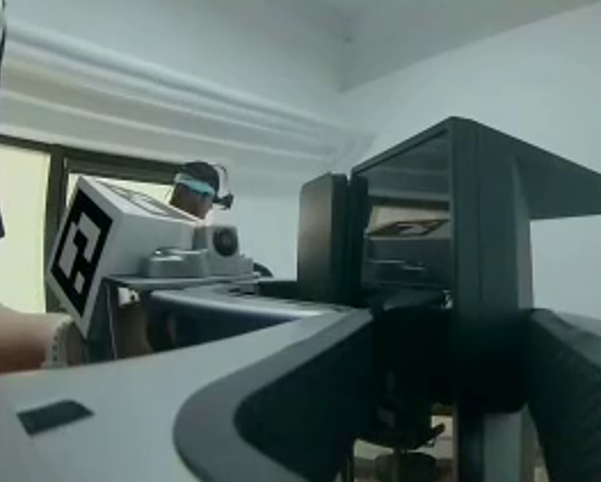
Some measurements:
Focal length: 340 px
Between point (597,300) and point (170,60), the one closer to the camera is point (597,300).
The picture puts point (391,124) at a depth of 2.54 metres.
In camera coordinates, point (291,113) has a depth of 2.22 metres.
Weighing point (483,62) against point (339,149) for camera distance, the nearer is point (483,62).
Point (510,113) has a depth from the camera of 1.74 metres.
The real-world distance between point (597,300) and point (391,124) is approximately 1.92 metres.
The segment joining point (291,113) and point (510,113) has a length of 1.44 metres.
